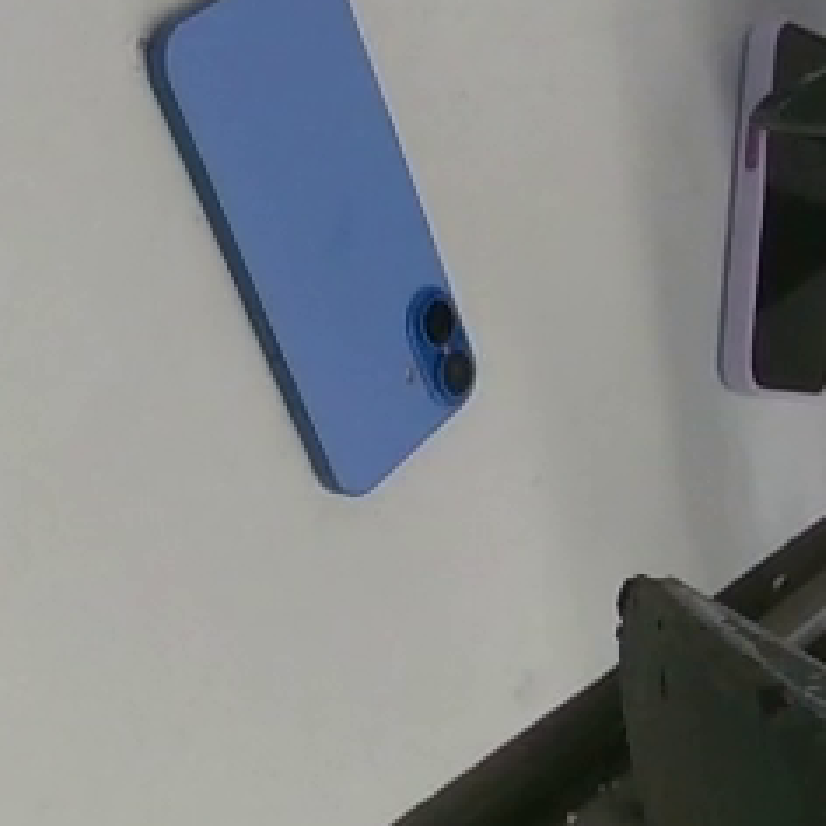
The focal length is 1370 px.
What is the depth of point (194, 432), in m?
0.371
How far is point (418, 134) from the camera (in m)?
0.420
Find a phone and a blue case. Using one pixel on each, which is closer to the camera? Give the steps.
Phone: pixel (785, 201), depth ≈ 55.4 cm
Blue case: pixel (264, 78), depth ≈ 37.0 cm
Compare the depths: 37.0 < 55.4
Answer: blue case
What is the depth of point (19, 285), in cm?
33.1
